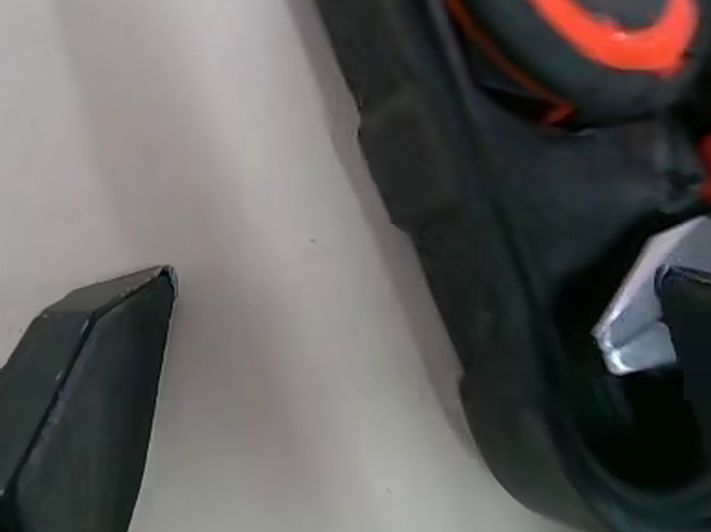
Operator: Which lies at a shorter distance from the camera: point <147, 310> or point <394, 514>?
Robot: Point <147, 310>
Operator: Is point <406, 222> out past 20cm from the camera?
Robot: No
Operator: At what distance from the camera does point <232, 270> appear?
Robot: 10.7cm
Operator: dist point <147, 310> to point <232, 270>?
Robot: 2.1cm
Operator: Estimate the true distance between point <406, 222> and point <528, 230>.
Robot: 1.9cm
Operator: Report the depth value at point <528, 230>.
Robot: 10.3cm
